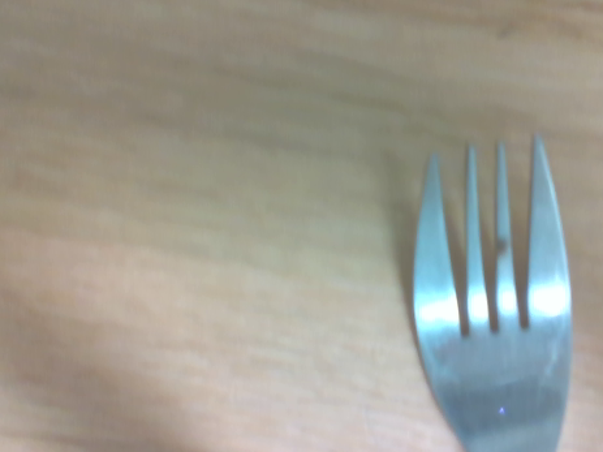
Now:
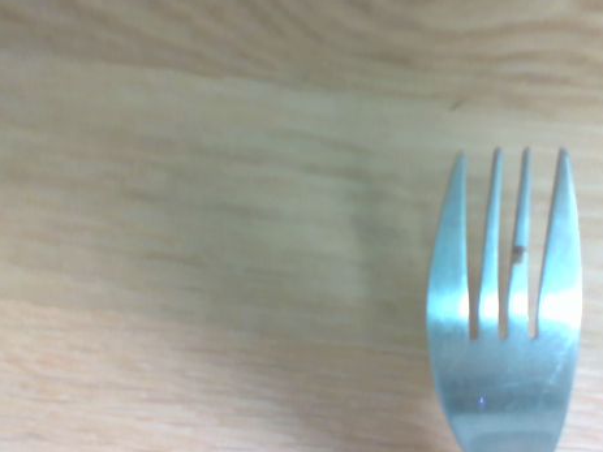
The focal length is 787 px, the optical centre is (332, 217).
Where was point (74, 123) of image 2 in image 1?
[84, 35]
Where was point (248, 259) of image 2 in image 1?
[268, 194]
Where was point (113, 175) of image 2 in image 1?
[124, 95]
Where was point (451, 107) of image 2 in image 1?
[499, 35]
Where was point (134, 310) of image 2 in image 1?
[141, 245]
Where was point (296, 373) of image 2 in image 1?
[316, 321]
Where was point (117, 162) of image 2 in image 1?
[129, 80]
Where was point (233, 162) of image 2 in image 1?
[257, 86]
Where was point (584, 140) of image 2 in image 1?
out of view
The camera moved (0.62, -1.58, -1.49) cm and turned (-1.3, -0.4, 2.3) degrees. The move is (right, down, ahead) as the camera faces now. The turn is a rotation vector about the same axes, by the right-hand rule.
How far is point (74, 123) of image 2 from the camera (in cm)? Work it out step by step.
Match in image 1: (84, 35)
Lens distortion: small
Corrected for the turn = (84, 35) rotated by (1.3, 0.4, -2.3) degrees = (81, 27)
Disparity in y = 27 - 123 = -96 px
Pixels from centre = 27 - 217 = -190 px
Depth = (focal length * move down - pixels from centre * move ahead) / disparity = (787 * (-1.58) - (-190) * (-1.49)) / (-96) = (-1243.46 - 283.1) / (-96) = -1526.56 / (-96) = 15.9 cm
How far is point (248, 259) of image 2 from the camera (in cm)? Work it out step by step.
Match in image 1: (268, 194)
Lens distortion: small
Corrected for the turn = (268, 194) rotated by (1.3, 0.4, -2.3) degrees = (272, 179)
Disparity in y = 179 - 259 = -80 px
Pixels from centre = 179 - 217 = -38 px
Depth = (focal length * move down - pixels from centre * move ahead) / disparity = (787 * (-1.58) - (-38) * (-1.49)) / (-80) = (-1243.46 - 56.62) / (-80) = -1300.08 / (-80) = 16.3 cm
